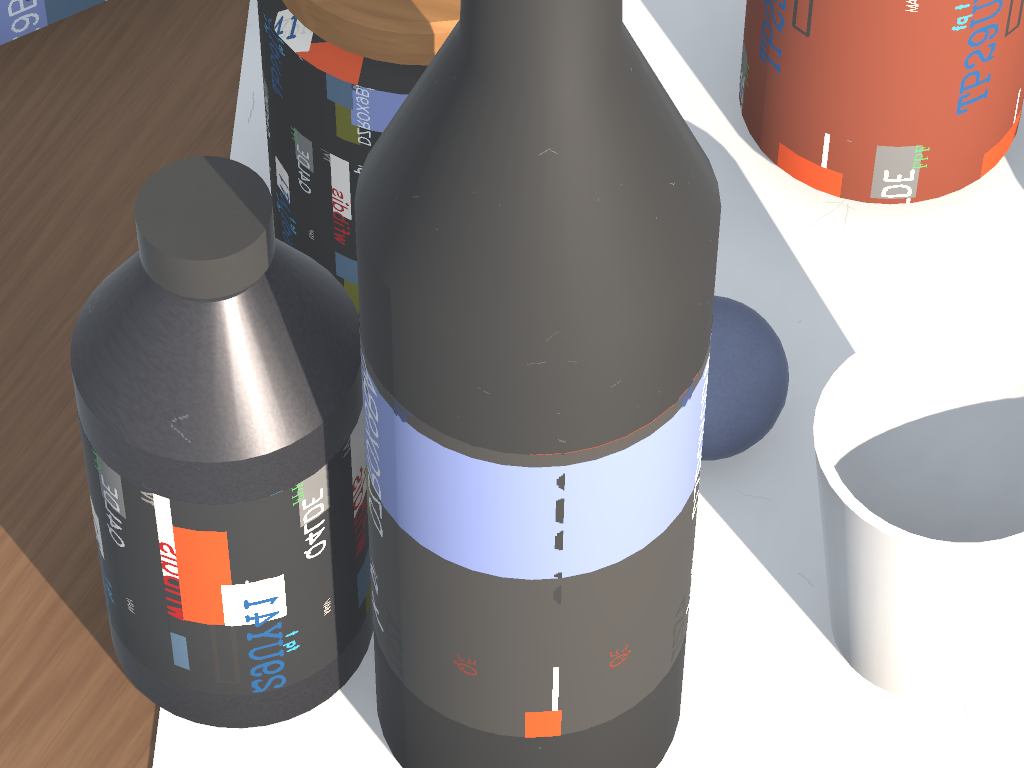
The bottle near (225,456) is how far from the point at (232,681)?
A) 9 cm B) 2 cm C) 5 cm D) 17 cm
A
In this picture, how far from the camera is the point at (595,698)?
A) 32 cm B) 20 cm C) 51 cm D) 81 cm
D
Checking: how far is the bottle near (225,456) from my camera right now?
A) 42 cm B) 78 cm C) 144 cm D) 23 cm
B
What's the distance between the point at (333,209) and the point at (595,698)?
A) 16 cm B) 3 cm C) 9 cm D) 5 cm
A
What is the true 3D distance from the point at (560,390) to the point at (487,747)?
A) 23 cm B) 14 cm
B
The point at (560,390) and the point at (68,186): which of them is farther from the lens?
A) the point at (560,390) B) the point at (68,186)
B
